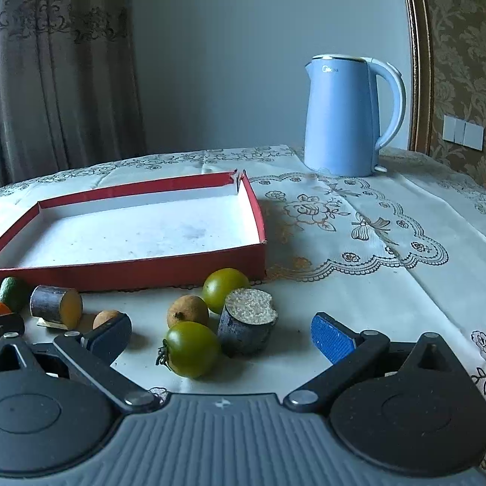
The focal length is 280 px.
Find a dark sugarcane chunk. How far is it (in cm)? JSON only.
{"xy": [248, 317], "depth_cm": 16.0}
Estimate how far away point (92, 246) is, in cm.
29.5
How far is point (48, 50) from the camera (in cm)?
66.9
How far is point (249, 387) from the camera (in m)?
0.149
